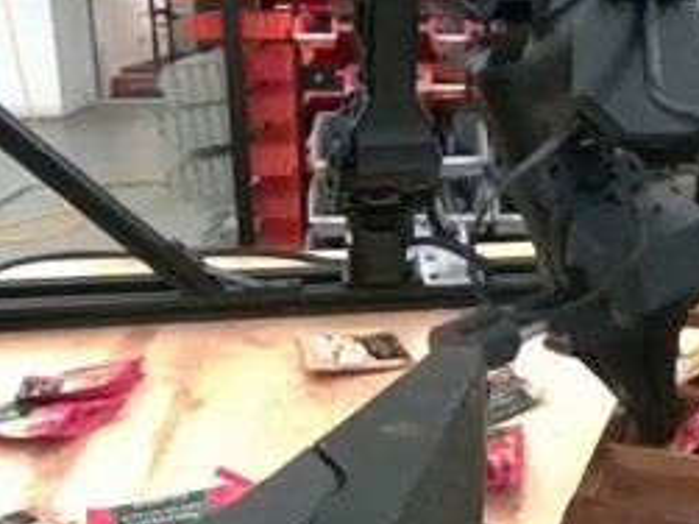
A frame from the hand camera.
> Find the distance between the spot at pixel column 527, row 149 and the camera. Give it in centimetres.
40.8
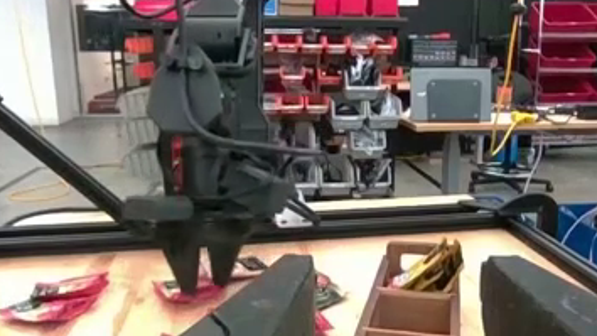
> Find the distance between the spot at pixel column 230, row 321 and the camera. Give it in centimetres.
7.3
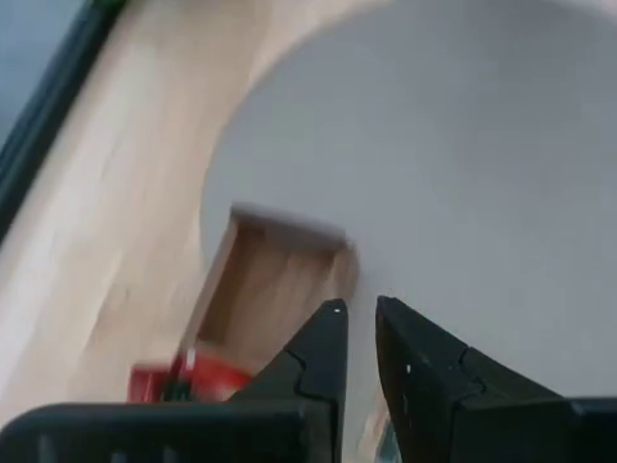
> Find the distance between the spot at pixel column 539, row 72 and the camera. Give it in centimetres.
30.3
